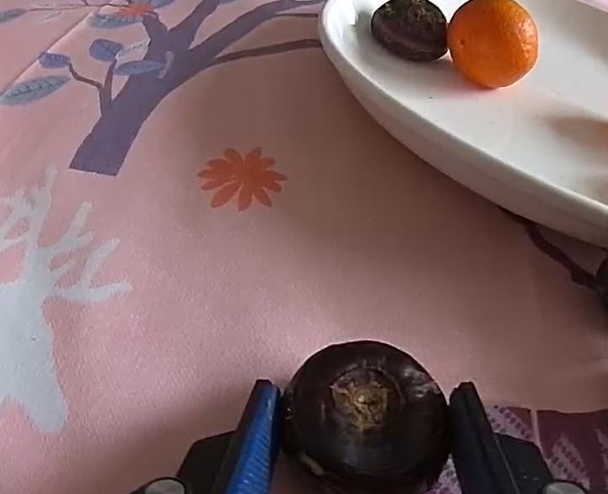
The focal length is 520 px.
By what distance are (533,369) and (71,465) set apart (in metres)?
0.133

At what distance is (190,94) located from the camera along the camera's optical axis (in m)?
0.230

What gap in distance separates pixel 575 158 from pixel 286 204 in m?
0.131

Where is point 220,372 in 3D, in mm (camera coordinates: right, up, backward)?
(-23, -34, -137)

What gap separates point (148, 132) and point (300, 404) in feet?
0.479

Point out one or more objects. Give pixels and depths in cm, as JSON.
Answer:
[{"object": "dark purple round fruit", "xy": [365, 422], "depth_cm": 10.6}, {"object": "pink tablecloth", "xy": [34, 222], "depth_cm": 17.2}, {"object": "white oval plate", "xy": [537, 137], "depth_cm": 21.3}]

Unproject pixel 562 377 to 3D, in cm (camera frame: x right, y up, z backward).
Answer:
(7.7, -3.9, -13.8)

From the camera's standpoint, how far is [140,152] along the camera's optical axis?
0.200m

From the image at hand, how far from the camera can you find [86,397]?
0.424ft

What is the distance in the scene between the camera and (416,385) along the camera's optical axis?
110 mm

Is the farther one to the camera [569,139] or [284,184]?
[569,139]

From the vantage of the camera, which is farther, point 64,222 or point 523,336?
point 64,222

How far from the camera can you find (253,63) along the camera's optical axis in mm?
250

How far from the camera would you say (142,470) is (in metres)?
0.117

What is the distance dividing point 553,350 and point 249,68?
19.1cm

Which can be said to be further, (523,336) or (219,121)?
(219,121)

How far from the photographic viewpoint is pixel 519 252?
0.172 metres

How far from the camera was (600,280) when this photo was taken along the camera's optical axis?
0.470 ft
